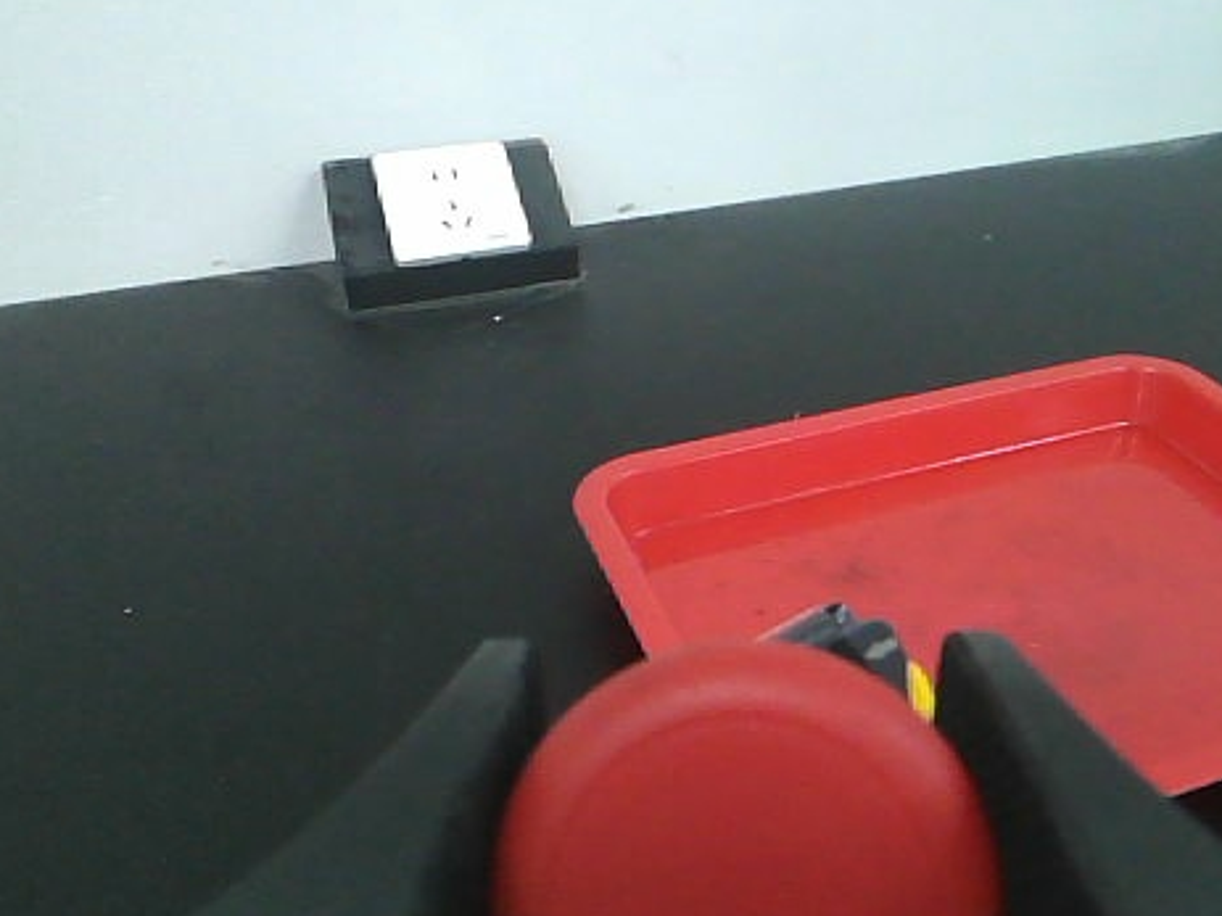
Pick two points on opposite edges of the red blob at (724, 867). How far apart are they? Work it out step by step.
True size ≈ 3.5 cm
Edge pixels: (494, 867), (996, 867)
Size in pixels = 996 − 494 = 502 px
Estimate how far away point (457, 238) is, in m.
0.83
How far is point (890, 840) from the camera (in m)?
0.08
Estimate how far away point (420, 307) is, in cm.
82.0
